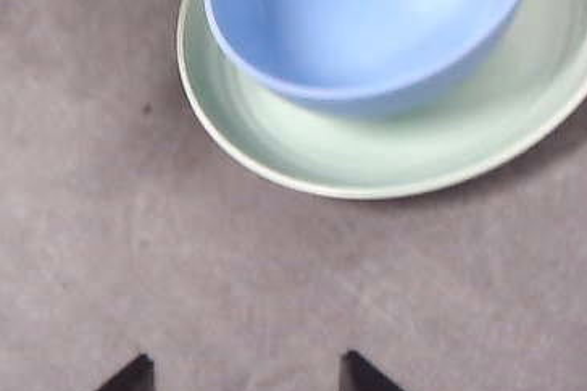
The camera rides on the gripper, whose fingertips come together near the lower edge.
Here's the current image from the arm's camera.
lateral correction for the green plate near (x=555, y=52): Right
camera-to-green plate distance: 30.6 cm
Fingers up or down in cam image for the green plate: Up
